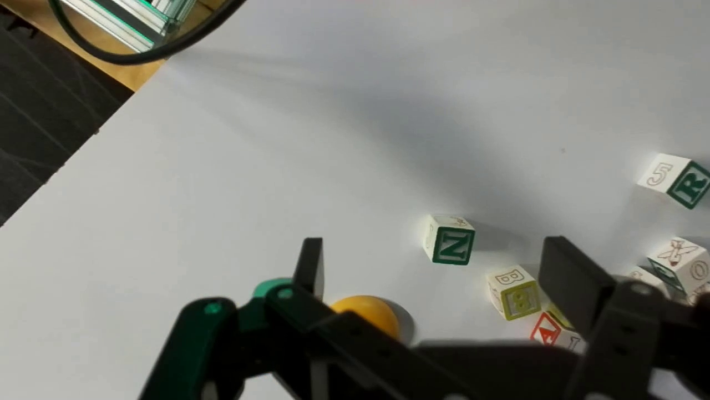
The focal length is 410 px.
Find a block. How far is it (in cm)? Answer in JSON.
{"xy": [450, 235], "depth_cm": 30.1}
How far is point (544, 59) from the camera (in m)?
0.300
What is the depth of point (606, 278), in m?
0.127
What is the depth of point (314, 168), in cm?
31.0
